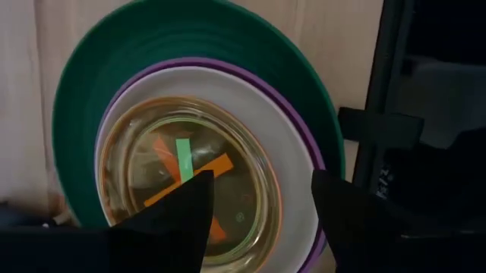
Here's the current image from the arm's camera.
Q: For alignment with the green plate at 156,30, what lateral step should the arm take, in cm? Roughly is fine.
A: left: 8
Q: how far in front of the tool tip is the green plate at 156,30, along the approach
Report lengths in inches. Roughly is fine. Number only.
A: 5
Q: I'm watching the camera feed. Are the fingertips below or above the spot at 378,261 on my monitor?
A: above
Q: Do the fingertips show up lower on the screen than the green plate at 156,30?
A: yes
